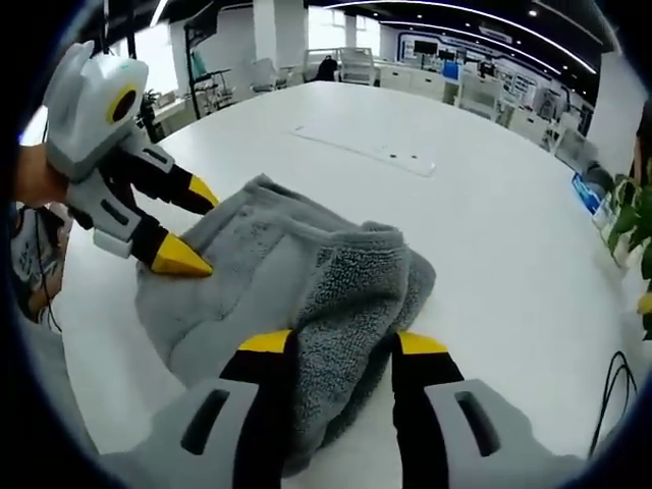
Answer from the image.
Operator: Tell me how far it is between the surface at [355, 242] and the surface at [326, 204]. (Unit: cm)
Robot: 12.6 centimetres
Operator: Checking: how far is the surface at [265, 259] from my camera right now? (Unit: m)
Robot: It's roughly 0.145 metres from the lens.
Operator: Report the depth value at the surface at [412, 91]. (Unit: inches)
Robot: Its depth is about 76.1 inches.
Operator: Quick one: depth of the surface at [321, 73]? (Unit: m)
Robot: The surface at [321, 73] sits about 2.069 metres away.
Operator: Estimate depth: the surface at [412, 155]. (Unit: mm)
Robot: That's 301 millimetres.
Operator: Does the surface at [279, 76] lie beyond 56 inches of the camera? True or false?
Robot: True.
